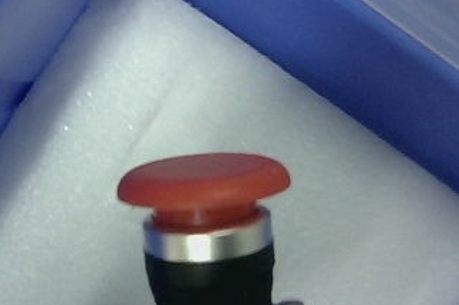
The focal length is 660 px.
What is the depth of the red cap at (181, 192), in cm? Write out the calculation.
True size ≈ 3.8 cm
Edges: (118, 195), (284, 189)
Apparent size = √((284 − 118)² + (195 − 189)²) = 166 px
Distance = focal length × true size / apparent size = 660 × 3.8 / 166 = 15.1 cm
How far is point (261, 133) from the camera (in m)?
0.230
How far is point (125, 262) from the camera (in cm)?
23.0
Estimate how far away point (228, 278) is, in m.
0.143
